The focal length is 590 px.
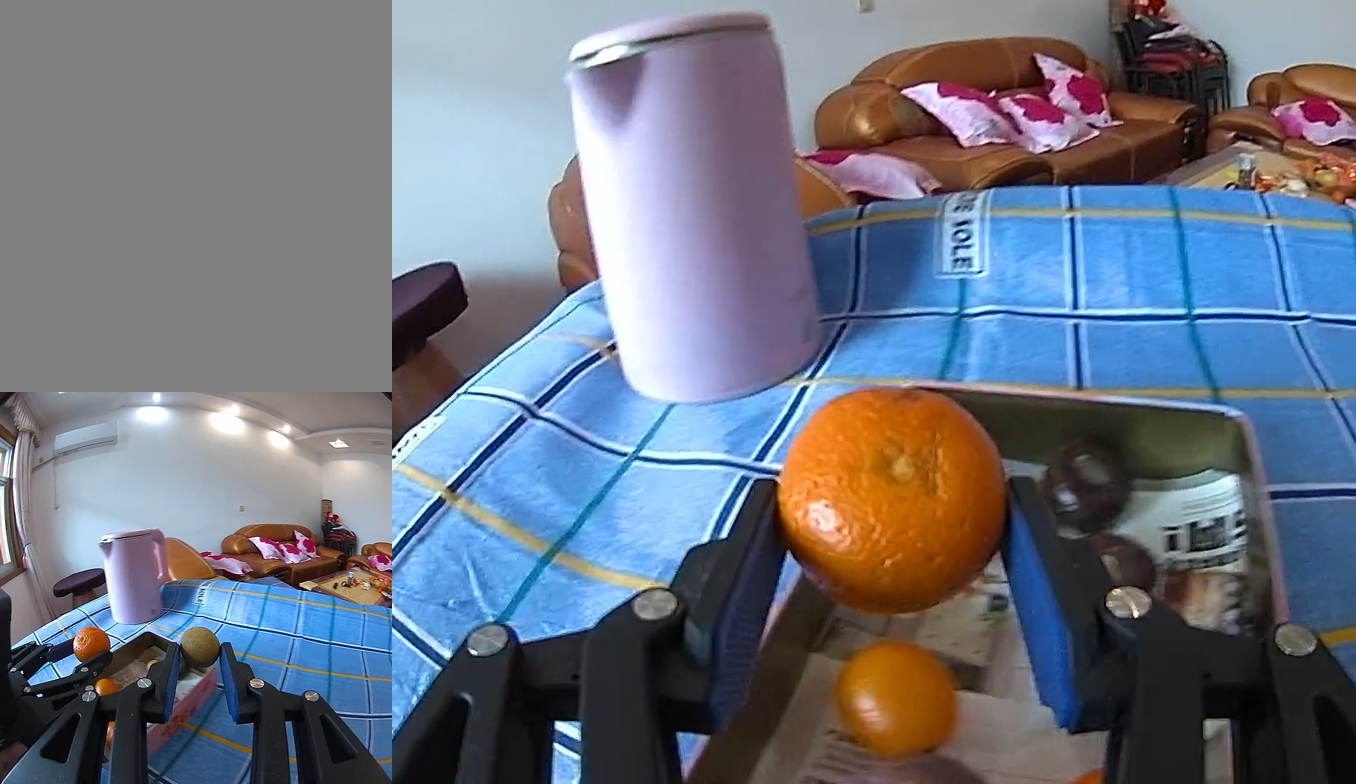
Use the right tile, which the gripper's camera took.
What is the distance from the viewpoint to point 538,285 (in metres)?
1.84

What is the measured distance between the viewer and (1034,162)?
6.469ft

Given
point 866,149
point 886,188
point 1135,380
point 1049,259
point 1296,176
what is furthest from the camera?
point 866,149

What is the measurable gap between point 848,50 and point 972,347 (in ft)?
8.19

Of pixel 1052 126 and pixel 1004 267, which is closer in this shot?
pixel 1004 267

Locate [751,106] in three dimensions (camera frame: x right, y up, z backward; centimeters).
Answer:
(-6.7, 15.0, -27.7)

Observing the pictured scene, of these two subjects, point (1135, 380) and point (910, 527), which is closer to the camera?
point (910, 527)

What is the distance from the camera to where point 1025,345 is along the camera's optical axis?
34.5 centimetres

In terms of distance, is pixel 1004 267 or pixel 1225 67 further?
pixel 1225 67

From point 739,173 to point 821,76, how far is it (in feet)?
7.85

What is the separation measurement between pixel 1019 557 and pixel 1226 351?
28.5 centimetres

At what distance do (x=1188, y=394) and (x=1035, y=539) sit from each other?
0.786 feet

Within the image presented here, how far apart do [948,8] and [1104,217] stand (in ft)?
9.49

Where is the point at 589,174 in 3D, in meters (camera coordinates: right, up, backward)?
(-0.158, 0.116, -0.277)

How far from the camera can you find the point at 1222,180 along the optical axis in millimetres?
1558

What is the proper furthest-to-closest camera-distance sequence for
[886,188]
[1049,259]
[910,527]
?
[886,188] > [1049,259] > [910,527]

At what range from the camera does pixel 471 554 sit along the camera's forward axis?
22.5 centimetres

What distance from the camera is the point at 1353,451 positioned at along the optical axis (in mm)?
222

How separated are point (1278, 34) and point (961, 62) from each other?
2.48 m

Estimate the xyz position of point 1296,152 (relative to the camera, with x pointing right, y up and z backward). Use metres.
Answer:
(2.199, 1.200, -2.247)

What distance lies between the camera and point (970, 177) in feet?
6.08

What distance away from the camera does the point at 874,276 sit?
16.34 inches

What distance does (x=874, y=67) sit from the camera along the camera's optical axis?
237.2 centimetres
